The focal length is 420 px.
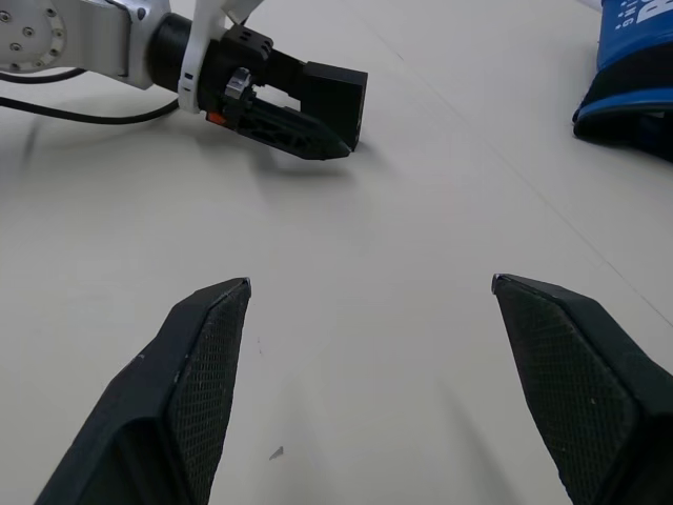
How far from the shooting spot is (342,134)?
28.3cm

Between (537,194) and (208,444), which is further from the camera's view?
(537,194)

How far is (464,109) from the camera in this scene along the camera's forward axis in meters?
0.362

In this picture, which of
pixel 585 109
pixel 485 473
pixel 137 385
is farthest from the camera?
pixel 585 109

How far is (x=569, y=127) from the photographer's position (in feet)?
1.172

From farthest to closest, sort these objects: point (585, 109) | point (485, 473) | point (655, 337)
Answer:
1. point (585, 109)
2. point (655, 337)
3. point (485, 473)

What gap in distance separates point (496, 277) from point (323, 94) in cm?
20.4

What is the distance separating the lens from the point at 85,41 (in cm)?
24.3

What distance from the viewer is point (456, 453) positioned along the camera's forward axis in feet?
0.535

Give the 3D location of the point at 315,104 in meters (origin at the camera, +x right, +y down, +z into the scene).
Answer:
(-0.010, -0.098, 0.275)

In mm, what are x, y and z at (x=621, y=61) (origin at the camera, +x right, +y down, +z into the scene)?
(235, -154, 332)

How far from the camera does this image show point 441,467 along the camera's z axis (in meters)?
0.160

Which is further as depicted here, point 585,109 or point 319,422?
point 585,109

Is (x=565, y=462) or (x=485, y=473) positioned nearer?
(x=565, y=462)

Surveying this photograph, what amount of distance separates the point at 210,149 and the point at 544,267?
0.750 feet

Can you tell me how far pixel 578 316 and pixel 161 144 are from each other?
0.279 m

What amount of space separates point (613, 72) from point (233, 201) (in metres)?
0.319

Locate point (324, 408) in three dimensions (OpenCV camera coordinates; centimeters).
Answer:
(-0.3, 6.5, 17.1)

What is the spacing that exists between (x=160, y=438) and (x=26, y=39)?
0.886 feet

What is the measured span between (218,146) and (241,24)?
7.9 centimetres

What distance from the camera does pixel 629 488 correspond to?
2.37 inches

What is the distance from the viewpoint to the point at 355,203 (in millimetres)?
266

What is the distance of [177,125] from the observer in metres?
0.299
